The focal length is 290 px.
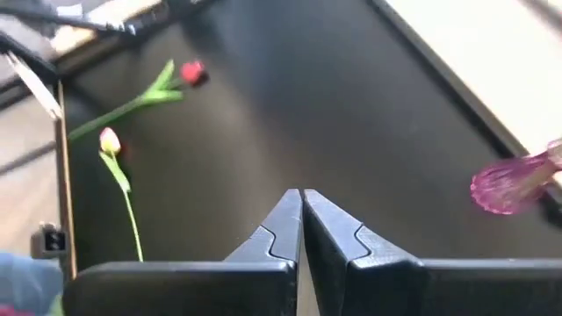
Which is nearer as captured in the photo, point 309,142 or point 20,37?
point 309,142

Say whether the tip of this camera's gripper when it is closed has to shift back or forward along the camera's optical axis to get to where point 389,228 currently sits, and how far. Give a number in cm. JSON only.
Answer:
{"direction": "forward", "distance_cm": 30.2}

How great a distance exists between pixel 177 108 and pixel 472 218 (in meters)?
0.544

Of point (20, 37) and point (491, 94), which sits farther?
point (20, 37)

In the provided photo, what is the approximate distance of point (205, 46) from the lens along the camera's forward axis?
24.88 inches

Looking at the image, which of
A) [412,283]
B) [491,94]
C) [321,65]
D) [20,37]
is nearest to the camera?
[412,283]

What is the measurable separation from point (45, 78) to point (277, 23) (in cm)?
56.2

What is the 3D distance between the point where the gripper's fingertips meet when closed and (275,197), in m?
0.362

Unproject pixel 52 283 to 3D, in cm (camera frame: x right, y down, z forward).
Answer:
(-39.2, 22.2, 48.8)

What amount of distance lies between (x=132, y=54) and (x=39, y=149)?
29.8 centimetres

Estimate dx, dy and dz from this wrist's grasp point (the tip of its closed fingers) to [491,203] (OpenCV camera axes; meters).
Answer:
(0.268, 0.044, 0.262)

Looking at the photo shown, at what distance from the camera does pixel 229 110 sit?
1.809 ft

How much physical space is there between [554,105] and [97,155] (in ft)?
2.649

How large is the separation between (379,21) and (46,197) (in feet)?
2.474

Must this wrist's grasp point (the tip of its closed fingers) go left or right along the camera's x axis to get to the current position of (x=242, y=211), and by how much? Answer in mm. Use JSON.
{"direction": "left", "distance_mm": 71}

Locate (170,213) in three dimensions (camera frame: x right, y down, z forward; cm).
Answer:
(-19.0, 10.2, 50.0)

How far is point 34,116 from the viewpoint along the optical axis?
26.72 inches

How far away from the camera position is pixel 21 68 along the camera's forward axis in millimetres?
619

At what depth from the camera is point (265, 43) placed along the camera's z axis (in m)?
0.593

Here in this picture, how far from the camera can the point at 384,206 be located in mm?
423

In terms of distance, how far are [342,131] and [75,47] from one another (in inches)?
27.59

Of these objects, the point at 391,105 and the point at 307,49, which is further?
the point at 307,49

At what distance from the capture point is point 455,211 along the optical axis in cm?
39.9

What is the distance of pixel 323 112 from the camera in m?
0.504

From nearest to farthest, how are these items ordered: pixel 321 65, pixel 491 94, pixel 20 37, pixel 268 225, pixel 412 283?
pixel 412 283 < pixel 268 225 < pixel 491 94 < pixel 321 65 < pixel 20 37

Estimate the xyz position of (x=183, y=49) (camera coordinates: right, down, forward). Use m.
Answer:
(-0.215, -0.240, 0.643)

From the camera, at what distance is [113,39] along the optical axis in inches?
27.13
